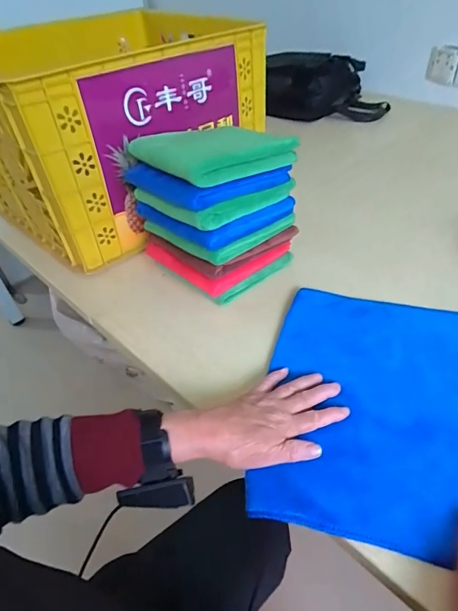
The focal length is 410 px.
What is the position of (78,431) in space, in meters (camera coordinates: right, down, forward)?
(-0.143, 0.122, 0.391)

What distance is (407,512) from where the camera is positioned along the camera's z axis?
35.2cm

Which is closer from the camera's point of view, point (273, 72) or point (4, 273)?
point (273, 72)

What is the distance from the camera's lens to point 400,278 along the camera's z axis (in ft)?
2.594

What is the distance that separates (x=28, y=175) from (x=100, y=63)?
19.1cm

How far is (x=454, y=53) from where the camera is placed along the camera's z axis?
1.284 meters

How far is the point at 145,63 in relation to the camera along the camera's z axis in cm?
63.1

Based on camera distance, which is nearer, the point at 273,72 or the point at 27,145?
the point at 27,145

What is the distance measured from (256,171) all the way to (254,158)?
0.016 metres

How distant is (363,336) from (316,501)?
0.237m

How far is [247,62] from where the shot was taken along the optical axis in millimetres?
777

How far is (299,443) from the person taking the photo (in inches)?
15.73

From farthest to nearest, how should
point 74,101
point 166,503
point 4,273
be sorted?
point 4,273
point 74,101
point 166,503

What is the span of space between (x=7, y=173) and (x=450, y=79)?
4.344ft

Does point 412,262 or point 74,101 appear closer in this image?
point 74,101

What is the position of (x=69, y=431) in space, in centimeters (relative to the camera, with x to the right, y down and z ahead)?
(-15.1, 12.1, 38.8)

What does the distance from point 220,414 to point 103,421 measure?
0.370 ft

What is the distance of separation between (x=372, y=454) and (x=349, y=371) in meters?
0.109

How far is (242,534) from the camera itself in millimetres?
524

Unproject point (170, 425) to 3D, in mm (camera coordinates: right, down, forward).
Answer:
(-55, 116, 383)

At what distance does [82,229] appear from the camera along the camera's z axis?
0.671 m

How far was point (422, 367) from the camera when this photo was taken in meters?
0.484

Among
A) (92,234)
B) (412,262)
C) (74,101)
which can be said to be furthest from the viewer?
(412,262)
